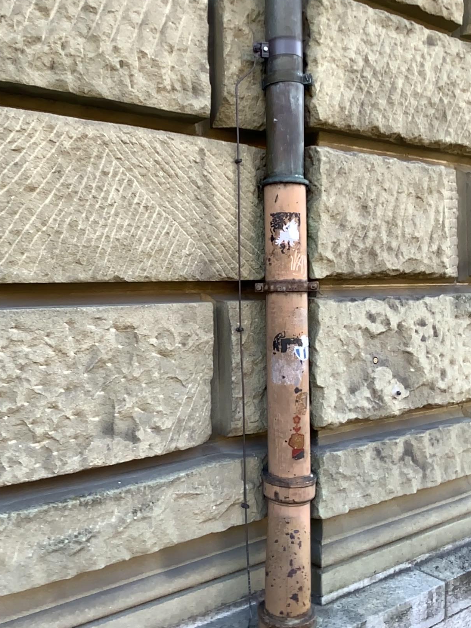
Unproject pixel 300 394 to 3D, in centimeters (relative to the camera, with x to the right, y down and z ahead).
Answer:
(21, 25, 194)

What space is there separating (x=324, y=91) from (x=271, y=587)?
1.54m

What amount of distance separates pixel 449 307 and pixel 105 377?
1.38 metres

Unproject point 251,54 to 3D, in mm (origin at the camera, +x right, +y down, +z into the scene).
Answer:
(53, -857, 1992)

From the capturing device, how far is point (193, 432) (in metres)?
1.91

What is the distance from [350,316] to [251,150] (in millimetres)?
642

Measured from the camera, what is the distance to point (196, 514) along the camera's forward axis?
1893 mm

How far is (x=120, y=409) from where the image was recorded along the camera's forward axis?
1744mm

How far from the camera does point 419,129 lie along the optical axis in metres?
2.29

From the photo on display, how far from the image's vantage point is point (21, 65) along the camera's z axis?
1.54m

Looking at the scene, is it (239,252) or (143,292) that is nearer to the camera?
(143,292)

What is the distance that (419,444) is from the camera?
7.52ft

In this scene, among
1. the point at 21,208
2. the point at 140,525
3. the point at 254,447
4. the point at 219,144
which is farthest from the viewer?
the point at 254,447

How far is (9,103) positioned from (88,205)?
0.33 meters

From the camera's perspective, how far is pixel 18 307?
1641mm

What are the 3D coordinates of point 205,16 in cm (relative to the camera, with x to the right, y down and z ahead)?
(-10, -93, 188)

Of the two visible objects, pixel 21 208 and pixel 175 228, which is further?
pixel 175 228

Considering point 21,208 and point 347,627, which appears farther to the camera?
point 347,627

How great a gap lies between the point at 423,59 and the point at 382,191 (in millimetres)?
572

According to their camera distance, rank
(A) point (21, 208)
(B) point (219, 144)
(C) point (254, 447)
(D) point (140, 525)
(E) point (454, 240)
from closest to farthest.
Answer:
(A) point (21, 208) → (D) point (140, 525) → (B) point (219, 144) → (C) point (254, 447) → (E) point (454, 240)

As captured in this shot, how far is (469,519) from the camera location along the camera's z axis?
2.52m

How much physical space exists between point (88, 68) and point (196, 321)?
787 mm

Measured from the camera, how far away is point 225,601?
2002mm
